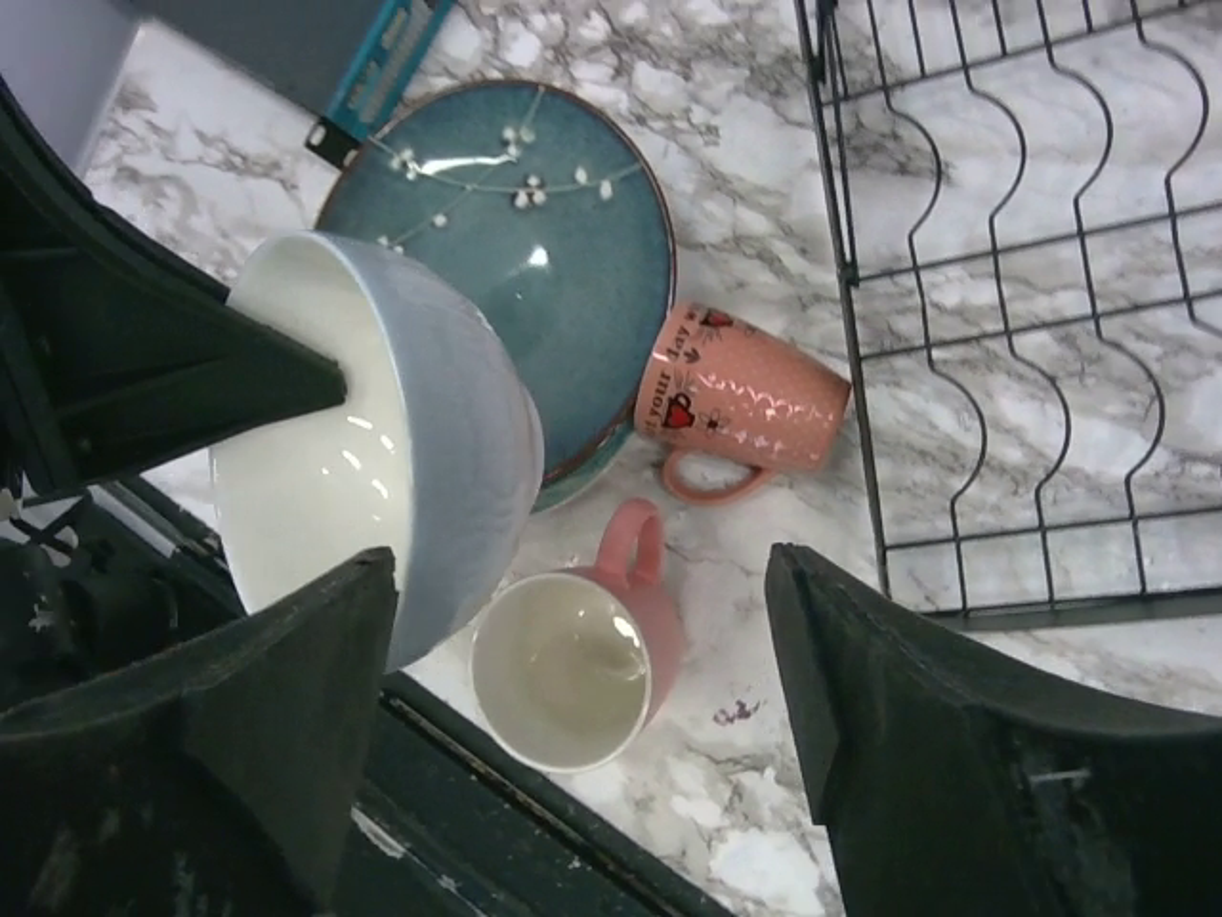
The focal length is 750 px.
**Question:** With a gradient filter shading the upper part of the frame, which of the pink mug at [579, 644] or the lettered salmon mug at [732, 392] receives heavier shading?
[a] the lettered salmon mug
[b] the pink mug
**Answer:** a

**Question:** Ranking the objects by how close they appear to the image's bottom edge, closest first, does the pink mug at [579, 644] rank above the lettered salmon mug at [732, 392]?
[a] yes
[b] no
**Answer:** a

